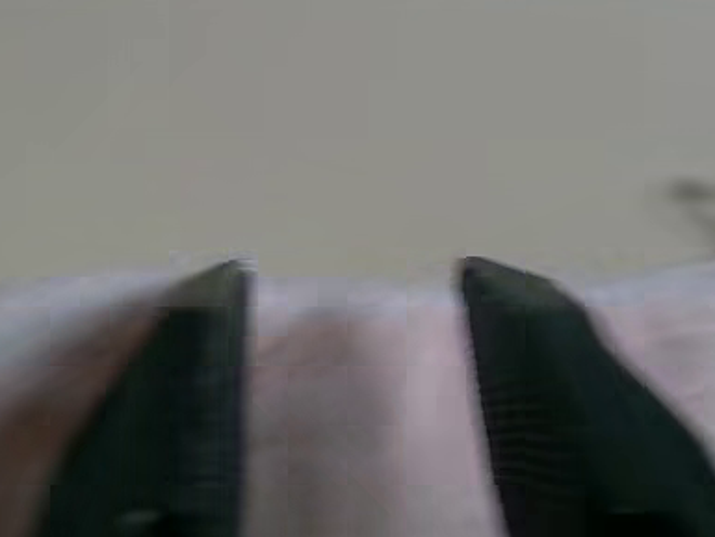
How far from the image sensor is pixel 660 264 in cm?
18.0

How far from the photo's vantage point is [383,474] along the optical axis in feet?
0.343

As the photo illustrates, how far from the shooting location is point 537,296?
0.319 feet

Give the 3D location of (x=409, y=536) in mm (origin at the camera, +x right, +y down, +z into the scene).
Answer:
(7, 36, 100)

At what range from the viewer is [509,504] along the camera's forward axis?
0.303 ft

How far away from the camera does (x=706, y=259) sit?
7.46 inches

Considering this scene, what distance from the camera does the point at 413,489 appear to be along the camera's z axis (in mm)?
104

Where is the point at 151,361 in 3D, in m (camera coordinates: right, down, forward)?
(-0.023, 0.010, 0.079)

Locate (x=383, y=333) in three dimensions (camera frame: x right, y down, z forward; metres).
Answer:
(0.004, 0.011, 0.123)

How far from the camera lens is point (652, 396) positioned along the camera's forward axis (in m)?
0.076

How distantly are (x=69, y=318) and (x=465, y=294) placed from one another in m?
0.059

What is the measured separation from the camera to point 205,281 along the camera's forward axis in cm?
10.3

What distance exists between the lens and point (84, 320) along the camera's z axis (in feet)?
0.345
